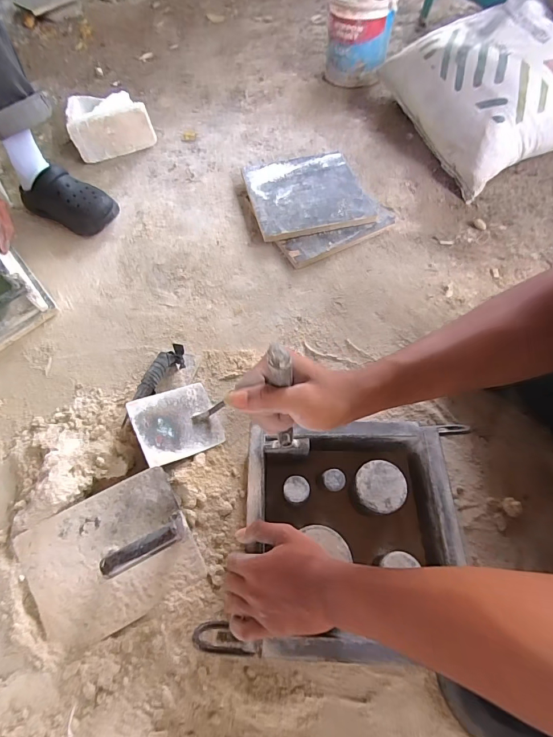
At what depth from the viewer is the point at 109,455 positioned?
21.39 inches

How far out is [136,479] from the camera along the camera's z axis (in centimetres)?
50.5

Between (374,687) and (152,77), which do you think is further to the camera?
(152,77)

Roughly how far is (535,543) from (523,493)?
0.065m

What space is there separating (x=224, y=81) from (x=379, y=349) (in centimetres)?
98.6

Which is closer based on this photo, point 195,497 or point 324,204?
point 195,497

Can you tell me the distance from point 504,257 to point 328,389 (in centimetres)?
66.0

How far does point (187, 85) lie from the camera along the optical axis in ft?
3.439

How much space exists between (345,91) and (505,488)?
3.611 ft

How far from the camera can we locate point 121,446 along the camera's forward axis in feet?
1.805

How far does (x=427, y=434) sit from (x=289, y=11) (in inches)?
64.35

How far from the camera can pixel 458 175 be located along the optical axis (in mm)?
813

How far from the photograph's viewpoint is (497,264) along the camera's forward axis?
73.9 cm

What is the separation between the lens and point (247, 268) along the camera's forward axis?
2.413 feet

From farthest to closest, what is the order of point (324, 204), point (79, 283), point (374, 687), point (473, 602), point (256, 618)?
1. point (324, 204)
2. point (79, 283)
3. point (374, 687)
4. point (256, 618)
5. point (473, 602)

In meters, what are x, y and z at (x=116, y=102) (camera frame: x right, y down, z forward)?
(-0.386, -0.641, 0.821)

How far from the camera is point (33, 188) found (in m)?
0.737

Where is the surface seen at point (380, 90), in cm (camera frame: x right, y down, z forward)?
(29.8, -80.8, 102.3)

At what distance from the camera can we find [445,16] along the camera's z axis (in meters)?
1.240

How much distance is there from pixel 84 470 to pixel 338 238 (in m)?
0.632

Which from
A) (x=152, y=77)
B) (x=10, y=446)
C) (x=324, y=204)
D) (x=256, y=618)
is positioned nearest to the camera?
(x=256, y=618)

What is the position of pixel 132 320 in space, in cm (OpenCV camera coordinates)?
(-28.2, -9.6, 69.0)

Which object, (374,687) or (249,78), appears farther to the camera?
(249,78)
